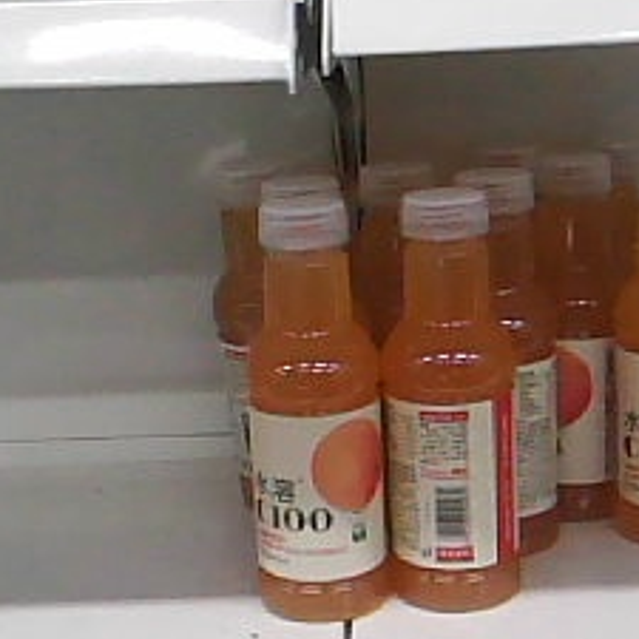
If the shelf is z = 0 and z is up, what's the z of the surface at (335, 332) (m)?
0.137 m

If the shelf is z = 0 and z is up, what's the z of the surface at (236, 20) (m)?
0.282 m

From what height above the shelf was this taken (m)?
0.311 m

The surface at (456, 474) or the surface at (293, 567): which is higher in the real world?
the surface at (456, 474)

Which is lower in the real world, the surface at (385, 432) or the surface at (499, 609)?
the surface at (499, 609)

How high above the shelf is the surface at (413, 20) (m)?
0.280 m

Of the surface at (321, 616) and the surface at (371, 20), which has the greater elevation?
the surface at (371, 20)

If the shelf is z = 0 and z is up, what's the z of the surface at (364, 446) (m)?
0.085 m

